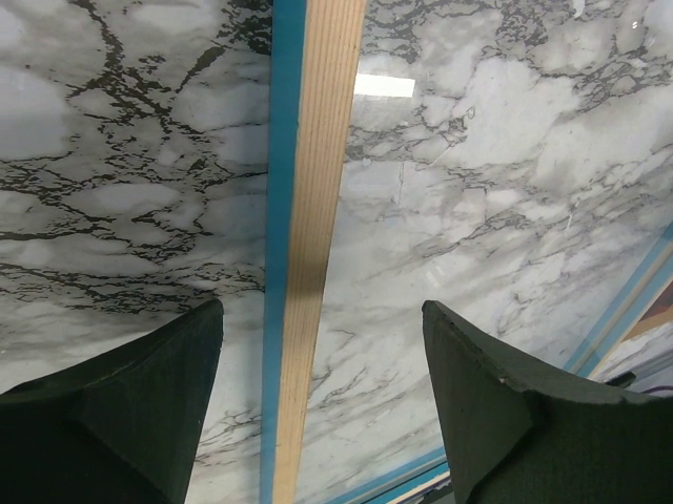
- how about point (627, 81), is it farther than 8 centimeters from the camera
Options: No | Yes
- Yes
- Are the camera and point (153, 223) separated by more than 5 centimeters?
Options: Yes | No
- Yes
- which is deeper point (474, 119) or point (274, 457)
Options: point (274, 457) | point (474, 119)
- point (274, 457)
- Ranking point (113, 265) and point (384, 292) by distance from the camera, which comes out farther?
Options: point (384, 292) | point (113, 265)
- point (384, 292)
